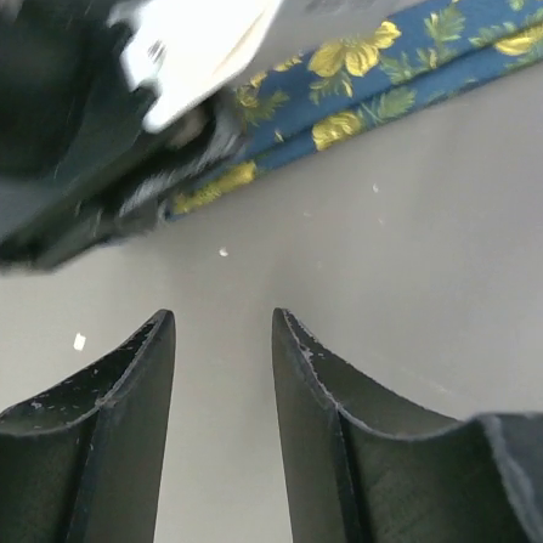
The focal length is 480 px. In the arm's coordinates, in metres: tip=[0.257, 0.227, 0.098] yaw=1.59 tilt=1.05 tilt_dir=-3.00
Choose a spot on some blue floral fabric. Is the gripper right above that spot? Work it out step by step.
Blue floral fabric: pixel (525, 11)
Going straight down, the gripper lands at: (262, 325)
Offset right in the image ~ 0.125 m
Offset up in the image ~ 0.139 m
Image right, in the arm's axes = (cos(yaw), sin(yaw)) = (cos(1.59), sin(1.59)) = (-0.019, 1.000)
Image up, in the arm's axes = (-sin(yaw), cos(yaw)) = (-1.000, -0.019)
Move = offset right * image right + offset up * image up = 0.125 * (-0.019, 1.000) + 0.139 * (-1.000, -0.019) = (-0.141, 0.122) m
New position = tip + move = (0.257, 0.227) + (-0.141, 0.122) = (0.116, 0.349) m
Distance to move = sqrt((-0.141)**2 + 0.122**2) = 0.186 m
Lined up (within 0.02 m)? 0.186 >= 0.02, so no
